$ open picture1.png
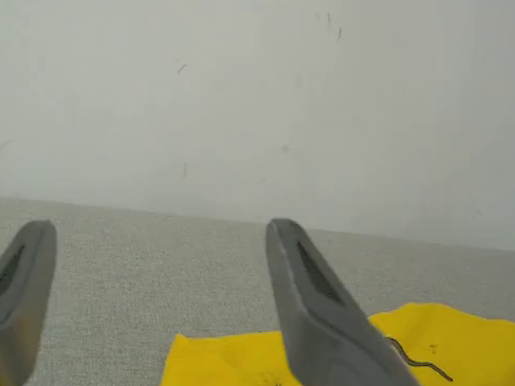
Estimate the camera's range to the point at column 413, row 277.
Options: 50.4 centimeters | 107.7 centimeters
50.4 centimeters
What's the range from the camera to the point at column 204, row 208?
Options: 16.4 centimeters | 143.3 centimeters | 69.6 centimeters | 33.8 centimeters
69.6 centimeters
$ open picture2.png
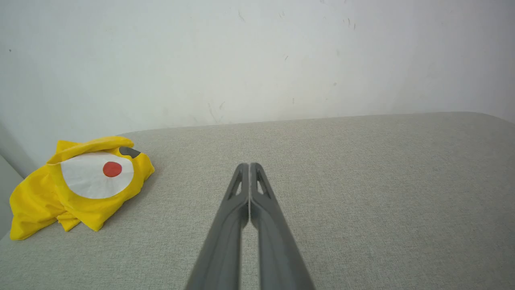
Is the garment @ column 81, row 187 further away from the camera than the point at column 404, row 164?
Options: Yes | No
No
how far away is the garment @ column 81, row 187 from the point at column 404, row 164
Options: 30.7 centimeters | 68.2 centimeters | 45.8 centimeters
45.8 centimeters
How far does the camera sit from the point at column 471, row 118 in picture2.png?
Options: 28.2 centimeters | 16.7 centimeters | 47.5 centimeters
47.5 centimeters
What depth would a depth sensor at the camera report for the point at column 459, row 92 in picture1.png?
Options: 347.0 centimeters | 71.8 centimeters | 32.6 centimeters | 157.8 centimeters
71.8 centimeters
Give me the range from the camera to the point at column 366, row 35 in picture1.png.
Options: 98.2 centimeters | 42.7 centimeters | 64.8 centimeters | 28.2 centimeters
64.8 centimeters
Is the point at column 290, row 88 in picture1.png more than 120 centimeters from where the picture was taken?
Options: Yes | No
No
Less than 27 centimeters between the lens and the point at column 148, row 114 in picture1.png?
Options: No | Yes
No
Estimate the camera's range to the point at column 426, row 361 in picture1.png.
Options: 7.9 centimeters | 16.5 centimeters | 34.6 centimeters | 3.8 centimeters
34.6 centimeters
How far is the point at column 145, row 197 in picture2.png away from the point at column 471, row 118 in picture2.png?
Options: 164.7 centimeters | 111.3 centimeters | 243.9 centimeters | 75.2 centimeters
75.2 centimeters
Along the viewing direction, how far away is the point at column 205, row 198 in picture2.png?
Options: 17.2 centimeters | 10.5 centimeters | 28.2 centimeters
28.2 centimeters
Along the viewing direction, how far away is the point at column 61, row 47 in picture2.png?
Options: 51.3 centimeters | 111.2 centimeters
51.3 centimeters
